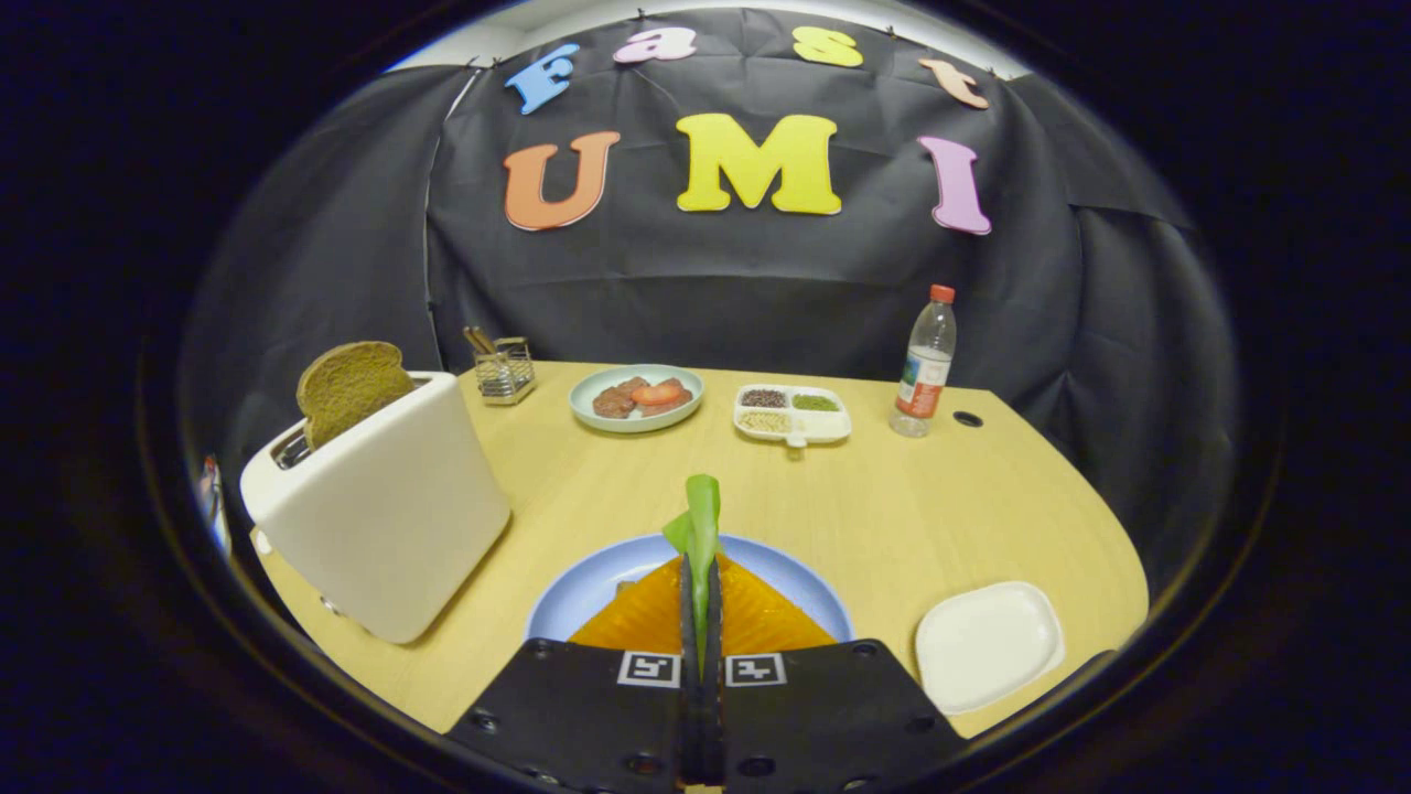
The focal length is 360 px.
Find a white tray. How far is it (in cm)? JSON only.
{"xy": [816, 426], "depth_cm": 46.2}
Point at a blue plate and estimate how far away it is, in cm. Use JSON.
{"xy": [580, 591], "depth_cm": 20.3}
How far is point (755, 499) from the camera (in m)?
0.35
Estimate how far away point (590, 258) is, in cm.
71.7
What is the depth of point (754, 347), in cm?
78.1
